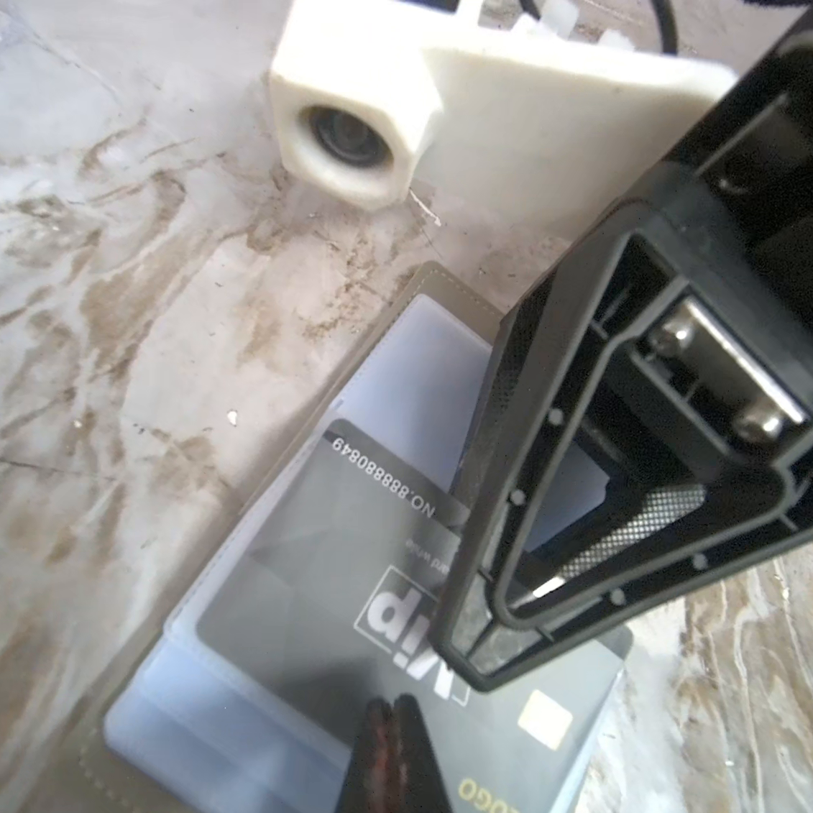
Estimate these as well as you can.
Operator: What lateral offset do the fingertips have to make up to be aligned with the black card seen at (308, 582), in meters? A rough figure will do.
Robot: left: 0.02 m
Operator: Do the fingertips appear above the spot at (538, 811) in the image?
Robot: yes
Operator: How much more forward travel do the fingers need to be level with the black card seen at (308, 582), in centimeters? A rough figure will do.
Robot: ~3 cm
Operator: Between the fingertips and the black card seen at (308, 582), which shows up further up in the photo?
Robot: the black card seen at (308, 582)
